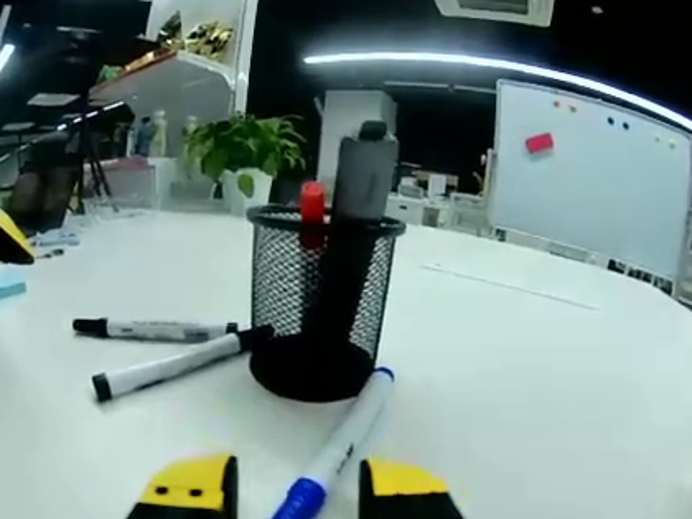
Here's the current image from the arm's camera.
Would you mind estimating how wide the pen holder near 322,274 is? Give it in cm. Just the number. 7.0
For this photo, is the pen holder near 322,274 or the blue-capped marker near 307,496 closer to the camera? blue-capped marker
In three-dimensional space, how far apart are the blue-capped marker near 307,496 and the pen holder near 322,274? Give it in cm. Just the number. 9.7
